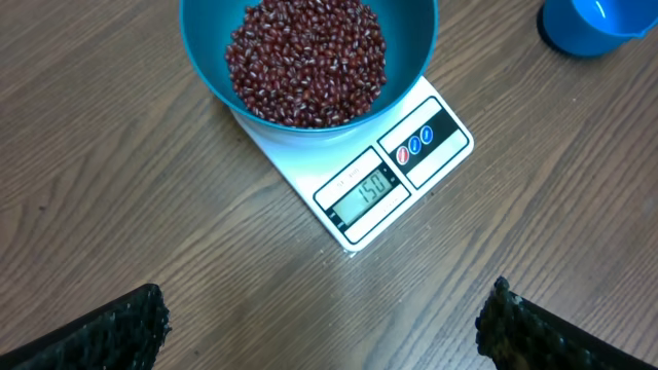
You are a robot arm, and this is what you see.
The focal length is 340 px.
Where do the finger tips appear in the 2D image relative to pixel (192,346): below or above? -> above
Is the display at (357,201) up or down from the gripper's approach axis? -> down
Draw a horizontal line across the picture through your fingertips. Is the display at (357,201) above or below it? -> above
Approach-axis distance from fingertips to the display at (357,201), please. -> 17.7 cm
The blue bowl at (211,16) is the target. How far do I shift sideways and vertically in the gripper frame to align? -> left: 8.6 cm and up: 7.7 cm
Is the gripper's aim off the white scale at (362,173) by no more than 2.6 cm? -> no
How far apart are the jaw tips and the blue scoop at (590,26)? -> 34.2 cm
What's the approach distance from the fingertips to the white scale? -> 18.9 cm
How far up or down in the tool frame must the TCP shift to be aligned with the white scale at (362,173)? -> down: 4.3 cm
